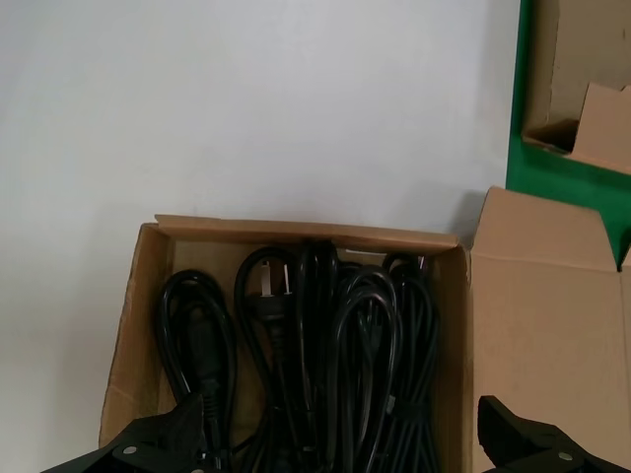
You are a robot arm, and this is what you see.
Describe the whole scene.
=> An open cardboard box holding bundled black power cables sits on a white surface, with the dark fingers of a gripper at the bottom edge of the view. Its flap is folded out to the right. Part of another cardboard box is visible at the top right, next to a green surface.
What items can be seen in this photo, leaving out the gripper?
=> Cardboard boxes, black power cables, white and green surfaces
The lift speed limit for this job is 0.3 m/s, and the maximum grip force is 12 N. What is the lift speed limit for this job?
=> The lift speed limit is 0.3 m/s.
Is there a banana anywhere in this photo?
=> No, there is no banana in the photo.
Checking: how far is the surface at [511, 84] from my camera right now?
=> 310 mm
Need depth of the surface at [216, 425] from the camera.
=> 240 mm
So how far away from us is the box walls located at [133, 326] in this picture?
=> 215 mm
